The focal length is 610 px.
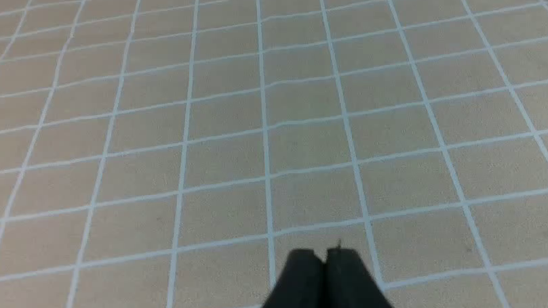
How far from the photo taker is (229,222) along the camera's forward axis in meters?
0.31

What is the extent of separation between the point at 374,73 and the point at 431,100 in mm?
44

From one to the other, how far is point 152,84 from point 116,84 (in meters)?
0.03

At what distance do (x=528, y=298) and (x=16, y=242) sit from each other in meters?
0.25

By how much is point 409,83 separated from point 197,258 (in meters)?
0.16

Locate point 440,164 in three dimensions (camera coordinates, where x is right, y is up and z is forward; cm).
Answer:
(8.6, -0.5, 31.2)

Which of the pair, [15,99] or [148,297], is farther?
[15,99]

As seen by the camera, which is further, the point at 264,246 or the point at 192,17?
the point at 192,17

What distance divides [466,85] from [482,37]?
0.163 feet

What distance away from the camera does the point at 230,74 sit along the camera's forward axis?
403 millimetres

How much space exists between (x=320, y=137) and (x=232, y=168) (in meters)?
0.05

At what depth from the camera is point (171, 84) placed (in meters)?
0.41

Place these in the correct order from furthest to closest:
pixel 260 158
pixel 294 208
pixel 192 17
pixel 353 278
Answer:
pixel 192 17, pixel 260 158, pixel 294 208, pixel 353 278

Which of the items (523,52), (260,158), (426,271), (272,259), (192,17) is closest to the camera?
(426,271)

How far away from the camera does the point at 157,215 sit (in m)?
0.32

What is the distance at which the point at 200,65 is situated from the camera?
41.7 centimetres

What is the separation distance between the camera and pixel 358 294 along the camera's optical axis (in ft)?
0.32

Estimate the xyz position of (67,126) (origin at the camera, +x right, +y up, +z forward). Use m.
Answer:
(-0.129, 0.018, 0.393)

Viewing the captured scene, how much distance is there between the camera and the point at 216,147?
13.90 inches

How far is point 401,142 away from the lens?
329 mm

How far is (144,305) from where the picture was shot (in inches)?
11.21

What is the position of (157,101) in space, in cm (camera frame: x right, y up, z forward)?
(-7.4, 3.3, 39.5)

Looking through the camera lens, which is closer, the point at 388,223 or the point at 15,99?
the point at 388,223
